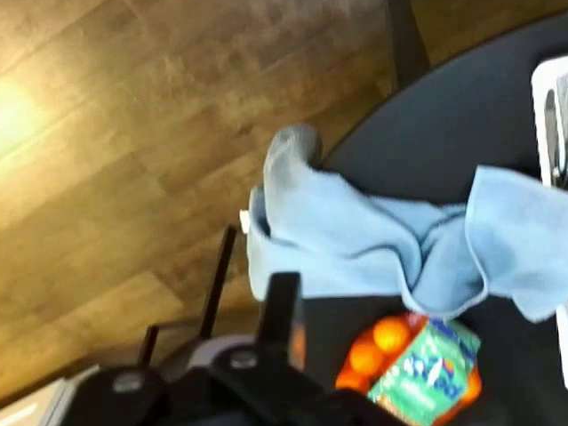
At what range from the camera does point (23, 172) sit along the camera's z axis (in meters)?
1.59

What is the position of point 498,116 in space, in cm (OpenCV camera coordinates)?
(20.3, -9.2, 60.4)

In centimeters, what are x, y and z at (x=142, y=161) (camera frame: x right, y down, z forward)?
(-31.8, -11.6, 154.7)

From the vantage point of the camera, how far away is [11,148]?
1564 millimetres

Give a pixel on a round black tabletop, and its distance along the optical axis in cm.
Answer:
[443,130], 62.3 cm

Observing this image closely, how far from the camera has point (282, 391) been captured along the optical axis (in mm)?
107

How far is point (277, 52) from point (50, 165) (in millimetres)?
599

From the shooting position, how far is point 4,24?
4.637 ft

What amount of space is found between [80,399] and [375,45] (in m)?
1.31

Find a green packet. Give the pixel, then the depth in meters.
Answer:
[425,375], 0.805 meters

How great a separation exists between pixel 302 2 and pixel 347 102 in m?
0.23

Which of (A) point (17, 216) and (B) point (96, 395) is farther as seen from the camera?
(A) point (17, 216)

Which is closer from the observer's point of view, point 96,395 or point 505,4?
point 96,395

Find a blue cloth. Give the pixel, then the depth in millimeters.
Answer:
(403, 242), 689 millimeters

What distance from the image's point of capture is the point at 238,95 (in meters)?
1.44

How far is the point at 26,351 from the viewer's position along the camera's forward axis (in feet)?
6.24

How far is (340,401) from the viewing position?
96mm

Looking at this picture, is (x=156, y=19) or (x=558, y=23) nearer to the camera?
(x=558, y=23)

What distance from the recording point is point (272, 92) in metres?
1.43

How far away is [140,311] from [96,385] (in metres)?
1.73
